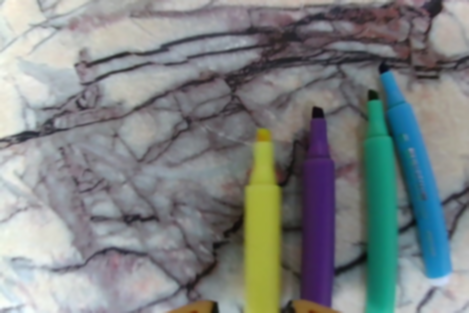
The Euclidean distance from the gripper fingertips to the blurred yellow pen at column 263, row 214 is 4 cm.
